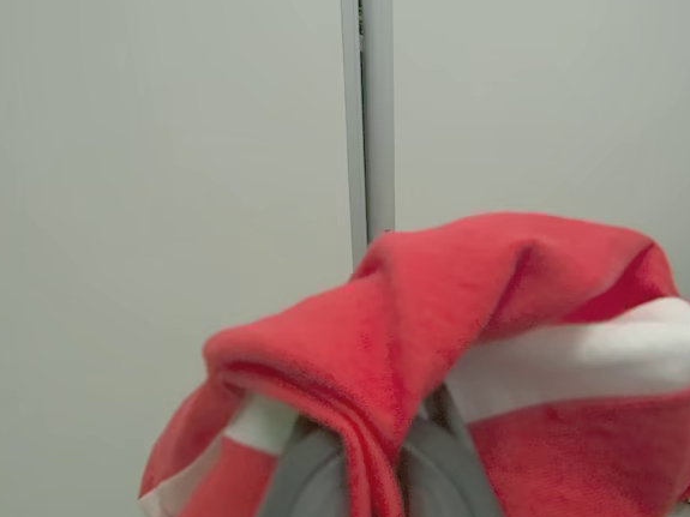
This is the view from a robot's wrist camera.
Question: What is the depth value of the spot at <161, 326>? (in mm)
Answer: around 681 millimeters

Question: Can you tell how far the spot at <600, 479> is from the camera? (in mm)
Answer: around 90 millimeters

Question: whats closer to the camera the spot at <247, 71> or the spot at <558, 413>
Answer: the spot at <558, 413>

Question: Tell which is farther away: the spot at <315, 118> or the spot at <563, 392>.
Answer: the spot at <315, 118>

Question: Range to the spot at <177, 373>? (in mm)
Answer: around 702 millimeters

